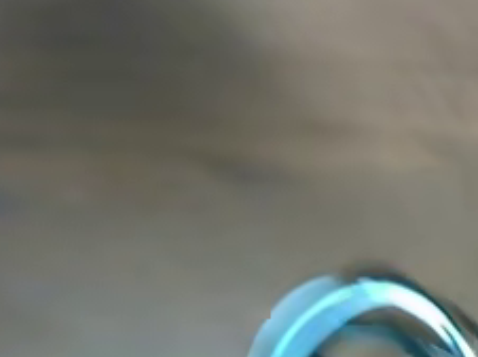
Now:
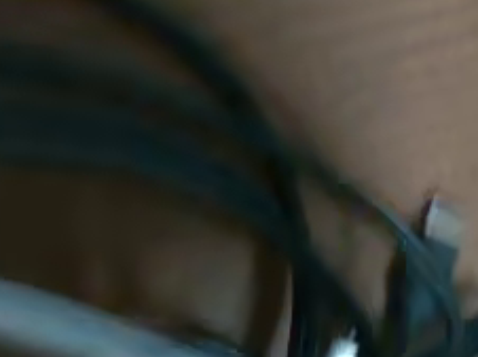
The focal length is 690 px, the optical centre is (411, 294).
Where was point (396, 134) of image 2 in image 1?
[415, 262]
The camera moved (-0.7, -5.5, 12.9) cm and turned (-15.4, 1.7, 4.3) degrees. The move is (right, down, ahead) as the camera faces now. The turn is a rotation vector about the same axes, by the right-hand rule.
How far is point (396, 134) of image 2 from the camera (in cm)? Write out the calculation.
In image 1: (415, 262)
Lens distortion: small
Corrected for the turn = (415, 262) rotated by (15.4, -1.7, -4.3) degrees = (384, 70)
Parallax in y = 70 - 134 = -64 px
Pixels from centre = 70 - 294 = -224 px
Depth = (focal length * move down - pixels from centre * move ahead) / parallax = (690 * (-5.5) - (-224) * 12.9) / (-64) = (-3795 - (-2889.6)) / (-64) = -905.4 / (-64) = 14.1 cm
